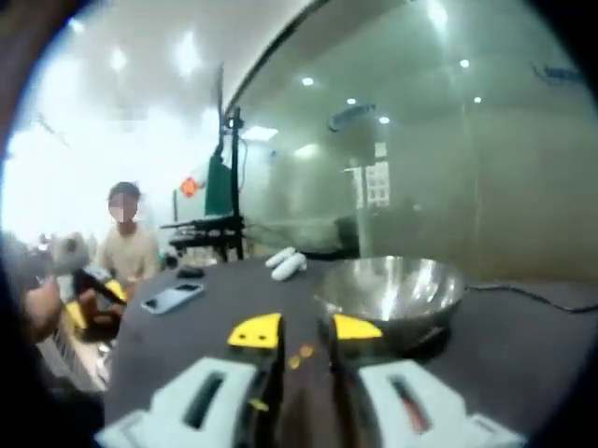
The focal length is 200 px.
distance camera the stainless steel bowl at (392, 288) 0.271m
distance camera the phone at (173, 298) 0.341m
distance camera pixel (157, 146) 2.436m
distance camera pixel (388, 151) 0.538m
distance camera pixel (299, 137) 0.891m
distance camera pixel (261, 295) 0.405m
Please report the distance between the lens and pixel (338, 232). 0.770m
